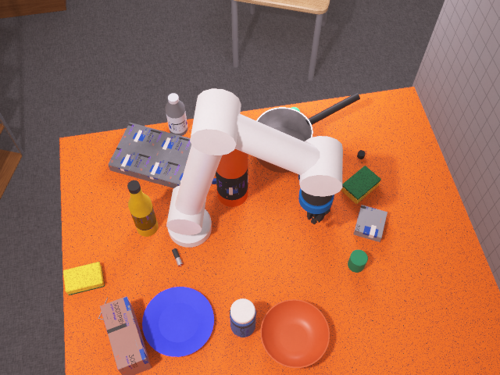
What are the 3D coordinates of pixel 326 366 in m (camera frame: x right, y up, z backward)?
(0.190, -0.442, -1.432)

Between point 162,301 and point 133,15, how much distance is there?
6.644 feet

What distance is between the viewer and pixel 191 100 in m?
2.795

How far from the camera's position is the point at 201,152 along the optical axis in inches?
48.07

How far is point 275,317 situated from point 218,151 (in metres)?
0.516

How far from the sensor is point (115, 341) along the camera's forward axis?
136.5 cm

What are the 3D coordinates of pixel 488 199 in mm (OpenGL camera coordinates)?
(623, -32, -1514)

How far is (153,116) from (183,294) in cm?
140.8

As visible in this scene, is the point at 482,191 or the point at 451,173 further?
the point at 451,173

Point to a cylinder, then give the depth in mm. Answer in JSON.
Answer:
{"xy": [357, 261], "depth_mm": 1519}

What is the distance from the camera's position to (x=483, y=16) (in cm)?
139.8

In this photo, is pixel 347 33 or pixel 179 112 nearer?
pixel 179 112

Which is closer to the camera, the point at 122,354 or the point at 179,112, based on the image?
the point at 122,354

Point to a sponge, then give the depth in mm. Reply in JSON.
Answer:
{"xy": [360, 184], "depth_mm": 1655}

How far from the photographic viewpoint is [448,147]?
5.585ft

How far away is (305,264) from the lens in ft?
5.142

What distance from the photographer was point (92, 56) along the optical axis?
2931 millimetres

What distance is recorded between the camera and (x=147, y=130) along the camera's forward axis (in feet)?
5.723

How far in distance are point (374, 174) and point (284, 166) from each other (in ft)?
1.717
